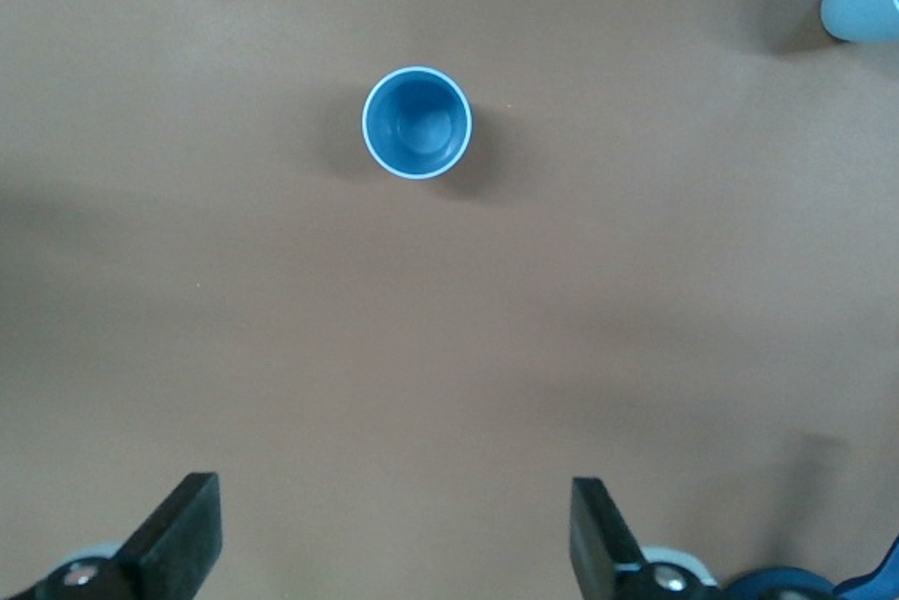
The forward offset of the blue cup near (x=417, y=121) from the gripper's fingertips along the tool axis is 38.5 centimeters.
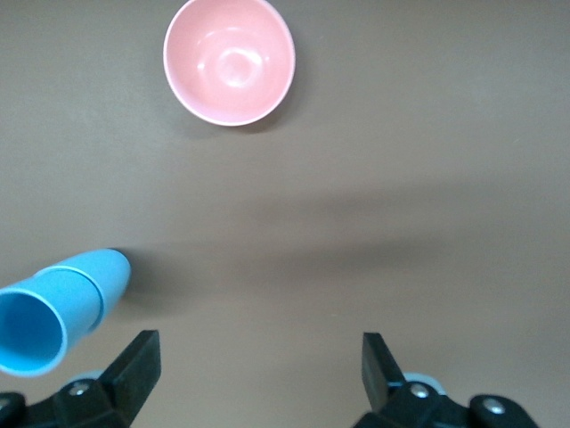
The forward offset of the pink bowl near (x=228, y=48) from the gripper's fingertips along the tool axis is 25.8 centimeters.
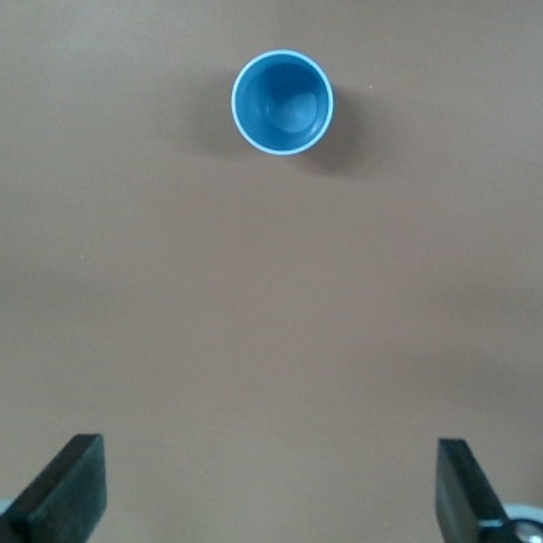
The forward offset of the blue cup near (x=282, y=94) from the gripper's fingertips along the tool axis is 38.9 centimeters.
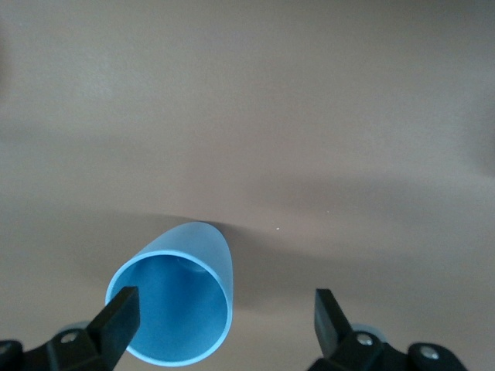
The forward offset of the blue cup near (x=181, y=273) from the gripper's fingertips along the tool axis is 11.3 centimeters.
